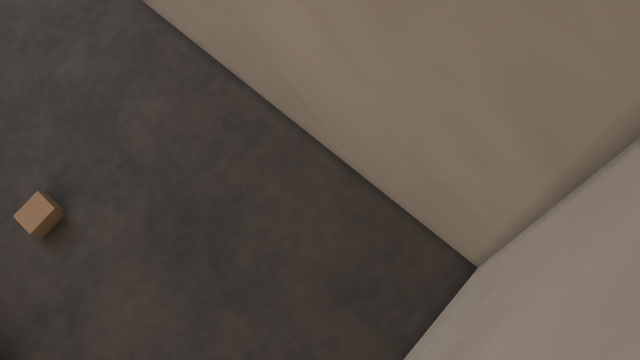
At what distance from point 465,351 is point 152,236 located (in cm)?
159.8

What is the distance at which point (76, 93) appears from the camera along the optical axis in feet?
7.34

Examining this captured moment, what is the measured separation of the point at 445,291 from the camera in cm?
183.7

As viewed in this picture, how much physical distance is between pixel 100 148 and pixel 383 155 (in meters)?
1.22

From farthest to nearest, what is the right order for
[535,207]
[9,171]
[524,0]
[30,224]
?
1. [9,171]
2. [30,224]
3. [535,207]
4. [524,0]

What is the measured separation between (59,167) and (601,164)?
6.543 feet

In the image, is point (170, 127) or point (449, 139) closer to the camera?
point (449, 139)

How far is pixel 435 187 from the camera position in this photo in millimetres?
1432

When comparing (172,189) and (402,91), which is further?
(172,189)

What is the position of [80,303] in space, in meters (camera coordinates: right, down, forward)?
(-0.876, 0.452, 1.985)

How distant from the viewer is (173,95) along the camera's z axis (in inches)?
85.74

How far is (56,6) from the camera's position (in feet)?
7.79

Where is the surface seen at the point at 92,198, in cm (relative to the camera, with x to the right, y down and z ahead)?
(-87.9, 7.1, 209.6)

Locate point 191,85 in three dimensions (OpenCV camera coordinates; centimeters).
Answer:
(-51.6, -38.0, 218.0)

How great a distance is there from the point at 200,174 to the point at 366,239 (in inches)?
26.69

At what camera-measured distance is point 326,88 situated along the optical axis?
55.69 inches

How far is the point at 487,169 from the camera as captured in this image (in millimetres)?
1072

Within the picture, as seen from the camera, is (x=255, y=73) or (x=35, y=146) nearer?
(x=255, y=73)

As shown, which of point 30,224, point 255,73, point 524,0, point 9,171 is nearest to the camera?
point 524,0

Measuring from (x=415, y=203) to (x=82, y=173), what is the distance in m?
1.30

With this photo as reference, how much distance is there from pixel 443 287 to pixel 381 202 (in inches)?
14.29

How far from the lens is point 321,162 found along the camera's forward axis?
2021mm

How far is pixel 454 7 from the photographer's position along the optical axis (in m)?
0.70
